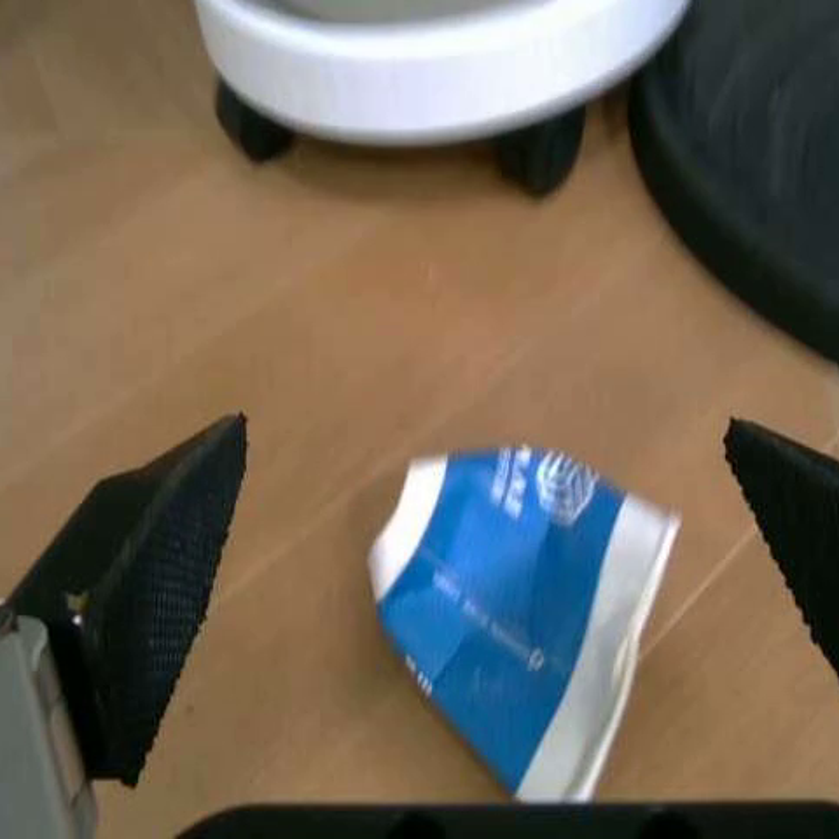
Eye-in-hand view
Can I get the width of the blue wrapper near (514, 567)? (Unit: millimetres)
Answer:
106 mm
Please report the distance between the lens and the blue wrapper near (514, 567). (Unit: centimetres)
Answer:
22.5 cm
